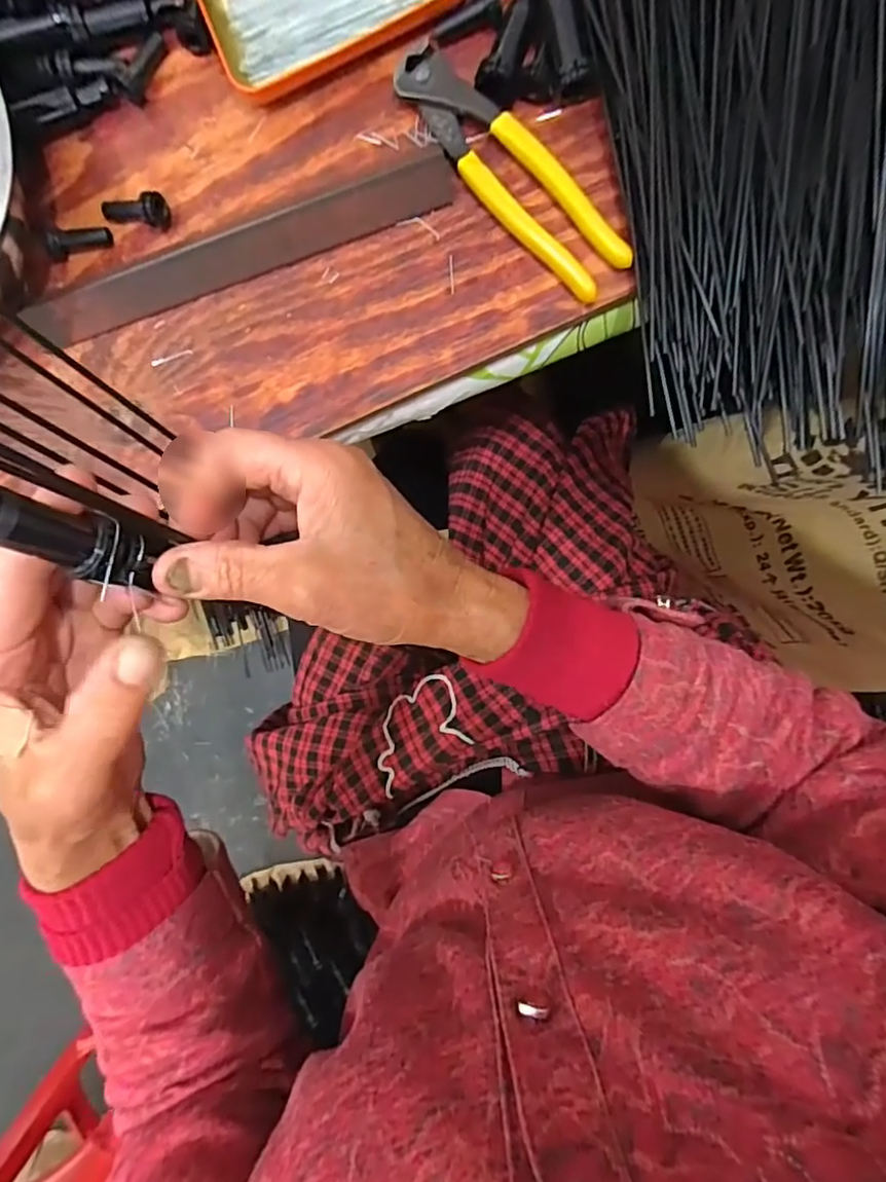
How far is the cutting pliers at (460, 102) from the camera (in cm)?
33.7
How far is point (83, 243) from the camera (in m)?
0.364
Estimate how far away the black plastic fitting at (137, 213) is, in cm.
35.9
